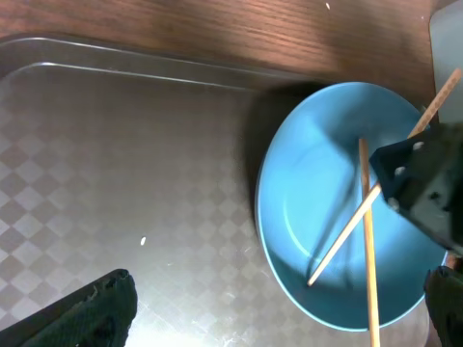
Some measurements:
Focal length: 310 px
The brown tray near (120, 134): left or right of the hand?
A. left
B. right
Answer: A.
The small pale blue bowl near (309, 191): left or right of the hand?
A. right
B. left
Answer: A.
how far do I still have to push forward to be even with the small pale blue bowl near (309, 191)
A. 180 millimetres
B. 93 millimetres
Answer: A.
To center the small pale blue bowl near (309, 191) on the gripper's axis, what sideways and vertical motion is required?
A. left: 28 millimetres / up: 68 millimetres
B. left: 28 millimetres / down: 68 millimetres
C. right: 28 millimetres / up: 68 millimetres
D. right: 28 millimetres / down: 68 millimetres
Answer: D.
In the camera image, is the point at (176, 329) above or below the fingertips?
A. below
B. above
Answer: A.
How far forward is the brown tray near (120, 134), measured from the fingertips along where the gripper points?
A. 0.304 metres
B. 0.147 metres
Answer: B.
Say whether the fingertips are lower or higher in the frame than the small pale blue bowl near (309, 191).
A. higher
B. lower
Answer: B.
